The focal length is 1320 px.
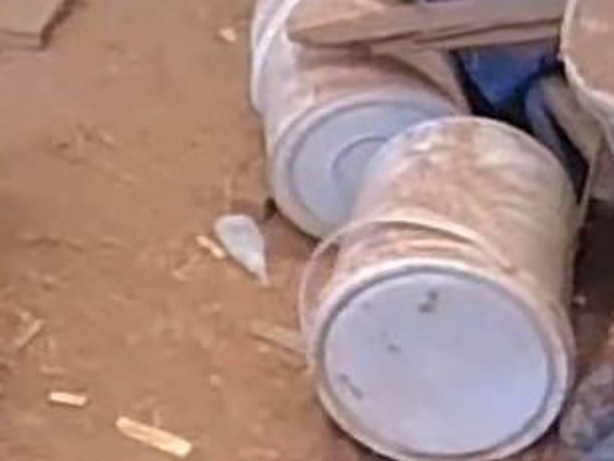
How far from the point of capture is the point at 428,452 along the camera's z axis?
0.935 m

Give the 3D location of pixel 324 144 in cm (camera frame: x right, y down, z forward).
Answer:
(1.6, -7.1, 110.0)

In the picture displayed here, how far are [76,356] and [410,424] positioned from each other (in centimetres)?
30.9

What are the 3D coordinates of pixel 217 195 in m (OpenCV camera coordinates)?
(-0.082, -0.032, 1.254)

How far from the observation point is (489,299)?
2.806 feet

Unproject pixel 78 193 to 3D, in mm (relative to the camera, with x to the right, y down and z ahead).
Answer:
(-213, -34, 1279)

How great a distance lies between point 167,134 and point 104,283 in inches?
9.11

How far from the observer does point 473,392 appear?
2.931ft

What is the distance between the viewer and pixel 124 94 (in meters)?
1.404

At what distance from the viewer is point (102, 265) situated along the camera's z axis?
1186 millimetres

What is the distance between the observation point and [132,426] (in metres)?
1.031

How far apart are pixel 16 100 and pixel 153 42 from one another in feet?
0.550

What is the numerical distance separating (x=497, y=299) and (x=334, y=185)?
0.291 metres

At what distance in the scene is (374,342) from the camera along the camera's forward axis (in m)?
0.898

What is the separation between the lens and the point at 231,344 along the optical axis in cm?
109.2

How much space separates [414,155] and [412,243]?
121 mm

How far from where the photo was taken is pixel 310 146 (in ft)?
3.622

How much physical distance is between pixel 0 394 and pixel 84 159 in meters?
0.325
